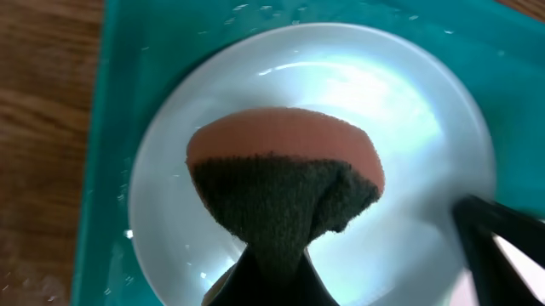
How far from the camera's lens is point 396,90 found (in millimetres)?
157

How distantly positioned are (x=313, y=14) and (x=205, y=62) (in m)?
0.064

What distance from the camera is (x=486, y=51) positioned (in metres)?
0.176

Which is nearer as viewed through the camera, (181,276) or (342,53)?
(342,53)

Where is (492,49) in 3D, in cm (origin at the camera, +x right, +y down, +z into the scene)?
(14.1, -6.7, 17.6)

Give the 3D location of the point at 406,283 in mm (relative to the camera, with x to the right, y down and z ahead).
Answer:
(90, 88, 186)

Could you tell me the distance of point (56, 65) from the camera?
137 millimetres

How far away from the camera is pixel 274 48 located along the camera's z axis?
14.4 cm

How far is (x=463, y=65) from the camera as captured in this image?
175 mm

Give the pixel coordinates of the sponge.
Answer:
[284,140]

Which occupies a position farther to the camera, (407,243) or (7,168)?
(407,243)

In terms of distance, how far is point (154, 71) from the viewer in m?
0.145

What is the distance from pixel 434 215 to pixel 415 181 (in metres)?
0.028

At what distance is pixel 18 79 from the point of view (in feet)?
0.445

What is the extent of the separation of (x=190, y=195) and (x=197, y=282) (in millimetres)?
60

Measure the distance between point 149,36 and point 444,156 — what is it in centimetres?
18.4

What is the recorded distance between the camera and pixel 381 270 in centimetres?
18.4

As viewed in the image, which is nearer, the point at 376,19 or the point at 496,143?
the point at 376,19
